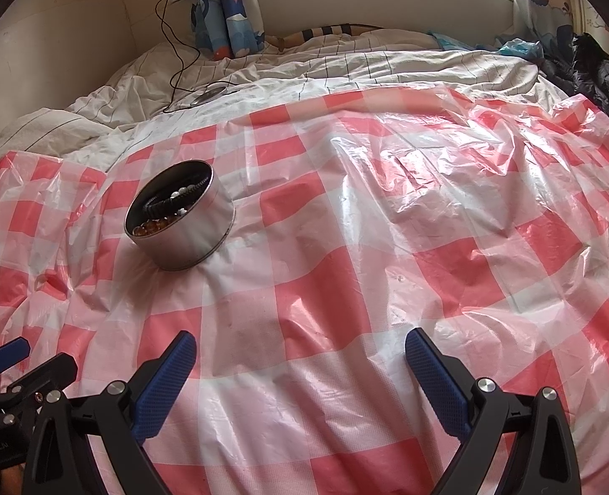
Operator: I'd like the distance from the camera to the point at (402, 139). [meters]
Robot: roughly 0.262 m
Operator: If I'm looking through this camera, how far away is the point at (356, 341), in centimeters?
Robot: roughly 11.8 cm
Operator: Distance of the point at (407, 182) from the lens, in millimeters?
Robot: roughly 210 mm
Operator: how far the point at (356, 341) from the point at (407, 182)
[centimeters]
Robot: roughly 15.3 cm
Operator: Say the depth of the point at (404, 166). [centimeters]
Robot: roughly 22.4 cm
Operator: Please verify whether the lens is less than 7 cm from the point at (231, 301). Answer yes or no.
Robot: no
